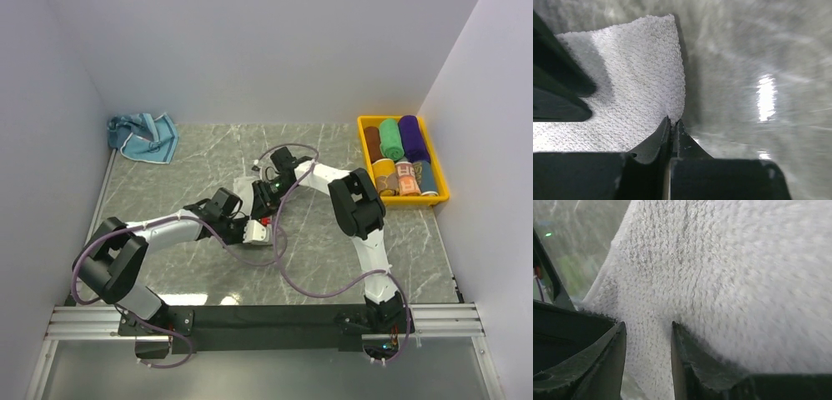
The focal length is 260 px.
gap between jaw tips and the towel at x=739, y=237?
about 7.2 centimeters
